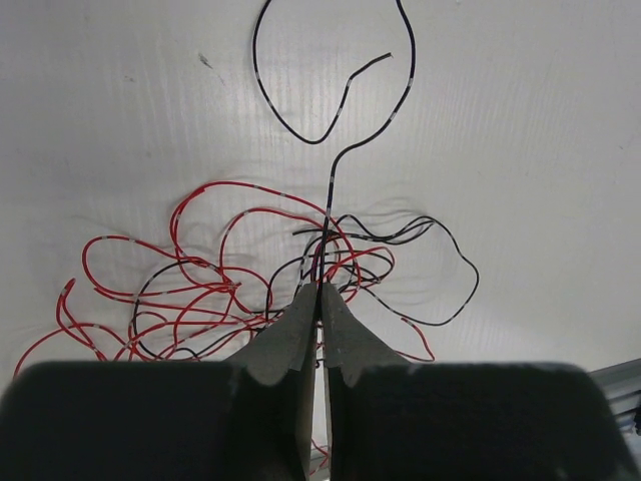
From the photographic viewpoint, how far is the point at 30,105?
160 mm

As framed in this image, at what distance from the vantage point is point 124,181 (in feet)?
0.601

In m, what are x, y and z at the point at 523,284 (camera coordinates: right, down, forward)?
(0.156, 0.029, 0.303)

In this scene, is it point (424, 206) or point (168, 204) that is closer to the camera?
point (168, 204)

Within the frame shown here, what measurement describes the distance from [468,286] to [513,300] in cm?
5.1

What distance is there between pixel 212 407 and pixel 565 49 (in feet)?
0.923

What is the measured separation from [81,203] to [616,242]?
38.1 cm

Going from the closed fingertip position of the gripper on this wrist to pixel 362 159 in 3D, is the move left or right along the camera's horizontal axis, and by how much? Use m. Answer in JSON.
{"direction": "right", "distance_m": 0.023}

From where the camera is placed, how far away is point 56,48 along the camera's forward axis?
0.155m

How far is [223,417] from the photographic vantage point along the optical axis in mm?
37

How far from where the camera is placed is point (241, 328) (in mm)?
235

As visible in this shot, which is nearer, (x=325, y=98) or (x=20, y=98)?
(x=20, y=98)

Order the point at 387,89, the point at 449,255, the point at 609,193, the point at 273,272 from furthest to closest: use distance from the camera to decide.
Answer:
the point at 609,193, the point at 449,255, the point at 273,272, the point at 387,89

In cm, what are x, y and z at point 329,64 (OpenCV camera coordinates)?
(0.3, -8.9, 19.1)

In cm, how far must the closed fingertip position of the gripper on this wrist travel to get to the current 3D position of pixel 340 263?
9.0

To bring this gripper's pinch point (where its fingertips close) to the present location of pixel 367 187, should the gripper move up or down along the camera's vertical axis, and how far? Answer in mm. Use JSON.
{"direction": "up", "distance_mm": 51}

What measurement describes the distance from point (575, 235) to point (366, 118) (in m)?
0.203

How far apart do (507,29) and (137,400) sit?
9.96 inches

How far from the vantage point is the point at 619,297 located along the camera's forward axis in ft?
1.160

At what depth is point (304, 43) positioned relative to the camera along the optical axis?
0.184 meters

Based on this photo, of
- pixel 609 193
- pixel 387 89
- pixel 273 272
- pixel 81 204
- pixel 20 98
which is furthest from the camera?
pixel 609 193

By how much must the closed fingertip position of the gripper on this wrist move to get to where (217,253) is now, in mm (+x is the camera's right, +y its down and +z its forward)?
(-55, -14, 62)

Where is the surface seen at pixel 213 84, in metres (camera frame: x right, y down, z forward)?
(-0.050, -0.074, 0.179)

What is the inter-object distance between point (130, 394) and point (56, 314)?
205 mm

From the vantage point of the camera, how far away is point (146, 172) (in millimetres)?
185

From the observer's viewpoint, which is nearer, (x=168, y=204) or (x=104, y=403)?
(x=104, y=403)

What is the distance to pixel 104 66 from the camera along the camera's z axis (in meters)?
0.163
